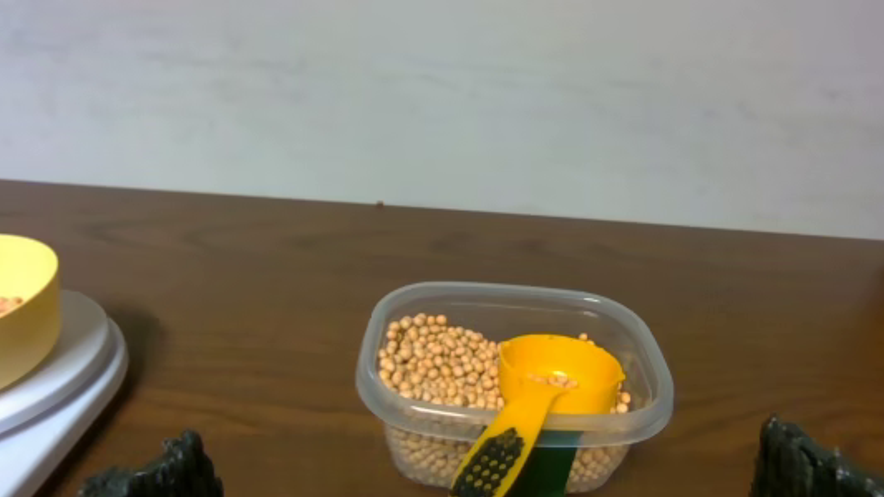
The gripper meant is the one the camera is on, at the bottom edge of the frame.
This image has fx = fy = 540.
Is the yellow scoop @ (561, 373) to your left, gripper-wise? No.
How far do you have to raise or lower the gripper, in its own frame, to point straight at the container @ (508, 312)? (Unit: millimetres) Down by 75 mm.
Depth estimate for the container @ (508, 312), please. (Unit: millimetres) 330 mm.
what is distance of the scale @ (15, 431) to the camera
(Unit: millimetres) 266 mm.
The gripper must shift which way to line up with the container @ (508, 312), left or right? Right.
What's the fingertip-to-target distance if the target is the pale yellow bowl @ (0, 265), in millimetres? 350 mm.
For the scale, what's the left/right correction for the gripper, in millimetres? Left by 229 mm.
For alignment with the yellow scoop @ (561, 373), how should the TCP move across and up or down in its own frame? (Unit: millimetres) Right by 49 mm; down by 97 mm.
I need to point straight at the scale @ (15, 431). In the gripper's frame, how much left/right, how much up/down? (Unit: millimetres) Left by 229 mm; down by 101 mm.
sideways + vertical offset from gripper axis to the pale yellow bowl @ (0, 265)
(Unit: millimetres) Left by 274 mm; down by 41 mm.
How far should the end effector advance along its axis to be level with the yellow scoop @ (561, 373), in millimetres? 190 mm.
